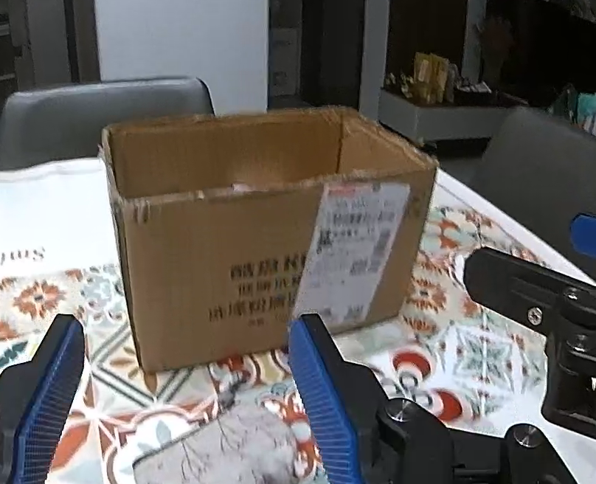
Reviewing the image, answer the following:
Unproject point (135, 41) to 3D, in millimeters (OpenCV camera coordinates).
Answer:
(-500, -645, 1285)

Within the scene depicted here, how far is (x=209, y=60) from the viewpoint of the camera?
142.7 centimetres

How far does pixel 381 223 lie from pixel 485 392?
0.169 m

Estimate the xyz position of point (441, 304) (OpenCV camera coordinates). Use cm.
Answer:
(14.5, 6.2, 43.4)

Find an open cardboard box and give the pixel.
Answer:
(266, 238)

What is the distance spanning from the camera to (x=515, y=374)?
14.10 inches

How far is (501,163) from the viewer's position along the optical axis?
2.238 ft

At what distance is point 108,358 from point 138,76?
49.46 inches

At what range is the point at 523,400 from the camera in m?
0.333

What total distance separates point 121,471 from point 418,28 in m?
2.849

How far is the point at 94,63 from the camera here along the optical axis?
127.4 cm

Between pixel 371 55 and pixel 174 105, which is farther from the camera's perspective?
pixel 371 55

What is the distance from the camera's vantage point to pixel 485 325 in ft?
1.351

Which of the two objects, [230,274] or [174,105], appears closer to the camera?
[230,274]

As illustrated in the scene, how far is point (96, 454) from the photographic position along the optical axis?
0.258 meters

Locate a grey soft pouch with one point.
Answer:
[215,474]

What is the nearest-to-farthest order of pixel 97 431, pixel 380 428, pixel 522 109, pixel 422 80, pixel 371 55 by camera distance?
pixel 380 428
pixel 97 431
pixel 522 109
pixel 422 80
pixel 371 55

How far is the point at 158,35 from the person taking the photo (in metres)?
1.308

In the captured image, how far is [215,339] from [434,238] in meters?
0.319
